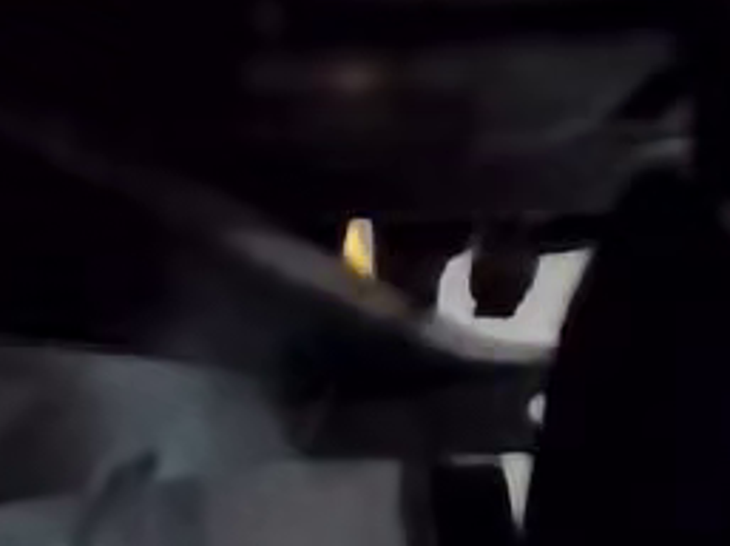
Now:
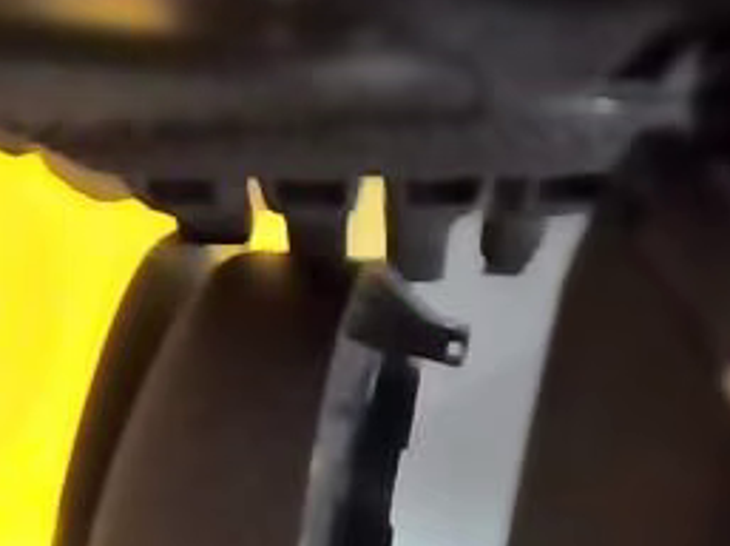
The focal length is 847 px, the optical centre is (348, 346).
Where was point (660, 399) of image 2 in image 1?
on the gripper
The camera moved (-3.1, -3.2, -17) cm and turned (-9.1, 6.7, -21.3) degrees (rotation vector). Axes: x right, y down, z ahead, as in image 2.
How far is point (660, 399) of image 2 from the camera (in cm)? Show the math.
Same point in image 1: it moves with the camera, so can't triangulate
Estimated depth ≈ 5.5 cm
